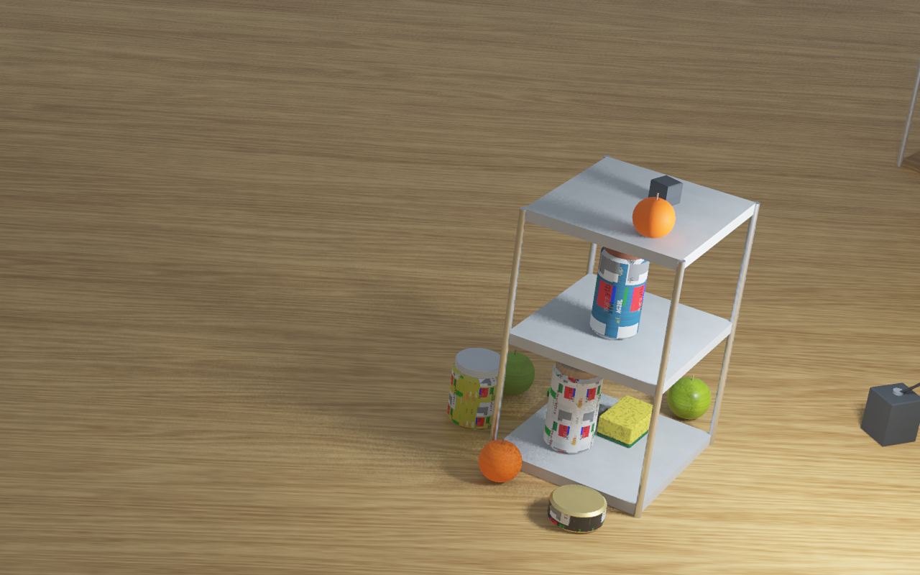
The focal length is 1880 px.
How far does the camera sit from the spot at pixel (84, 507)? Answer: Roughly 2.66 m.
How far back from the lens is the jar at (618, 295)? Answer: Roughly 2.78 m.
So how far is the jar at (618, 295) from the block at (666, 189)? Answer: Roughly 0.17 m.
